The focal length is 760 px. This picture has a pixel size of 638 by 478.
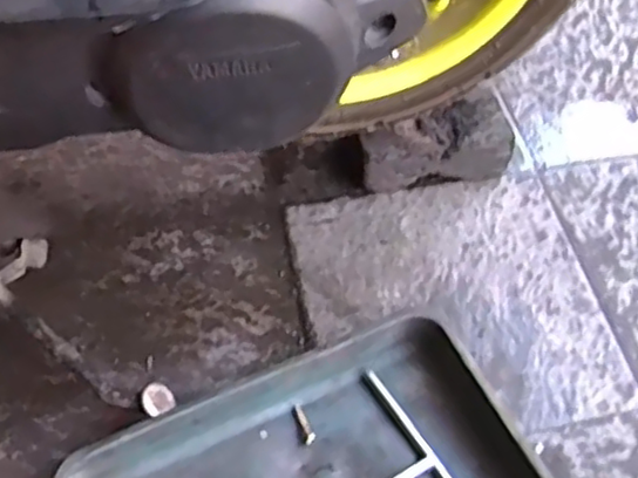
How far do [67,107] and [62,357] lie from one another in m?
0.275

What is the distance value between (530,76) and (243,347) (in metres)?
0.500

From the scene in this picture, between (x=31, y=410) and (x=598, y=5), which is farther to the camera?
(x=598, y=5)

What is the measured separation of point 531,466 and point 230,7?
44.5cm

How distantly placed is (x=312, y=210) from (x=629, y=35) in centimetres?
51.2

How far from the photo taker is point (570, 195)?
0.829 meters

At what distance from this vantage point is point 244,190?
2.704 ft

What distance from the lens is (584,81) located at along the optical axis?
0.936 meters

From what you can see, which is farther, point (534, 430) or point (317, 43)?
point (534, 430)

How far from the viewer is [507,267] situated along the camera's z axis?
771 mm

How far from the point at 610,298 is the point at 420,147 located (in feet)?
0.810

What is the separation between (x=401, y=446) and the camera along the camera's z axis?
2.119 feet

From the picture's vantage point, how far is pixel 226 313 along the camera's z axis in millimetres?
735

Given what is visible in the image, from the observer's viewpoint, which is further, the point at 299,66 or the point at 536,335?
the point at 536,335

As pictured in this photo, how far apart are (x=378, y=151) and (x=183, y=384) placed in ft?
0.991

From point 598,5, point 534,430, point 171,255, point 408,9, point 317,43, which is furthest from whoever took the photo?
point 598,5

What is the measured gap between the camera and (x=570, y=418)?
675 millimetres

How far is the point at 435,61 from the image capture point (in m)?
0.716

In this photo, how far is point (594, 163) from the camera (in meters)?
0.863

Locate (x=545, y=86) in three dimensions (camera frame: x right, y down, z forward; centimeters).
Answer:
(28.0, -18.9, 92.9)

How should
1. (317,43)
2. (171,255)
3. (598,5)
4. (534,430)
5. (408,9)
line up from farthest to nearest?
(598,5)
(171,255)
(534,430)
(408,9)
(317,43)

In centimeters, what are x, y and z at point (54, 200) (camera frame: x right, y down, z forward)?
(-27.5, -4.0, 80.6)

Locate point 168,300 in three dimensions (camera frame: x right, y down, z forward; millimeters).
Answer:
(-145, 59, 739)
